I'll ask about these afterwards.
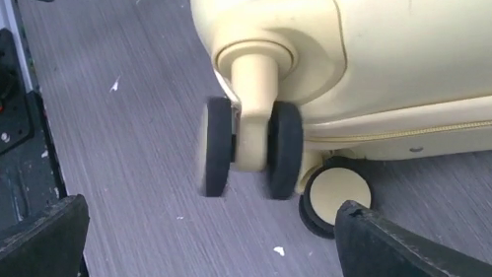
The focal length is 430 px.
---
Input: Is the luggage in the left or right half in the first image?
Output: right
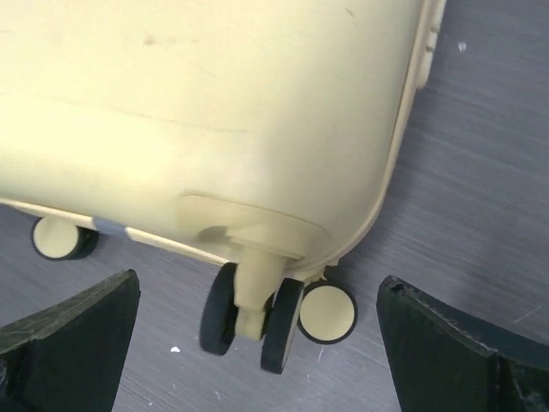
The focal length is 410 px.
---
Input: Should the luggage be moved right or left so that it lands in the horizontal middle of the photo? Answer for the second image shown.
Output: right
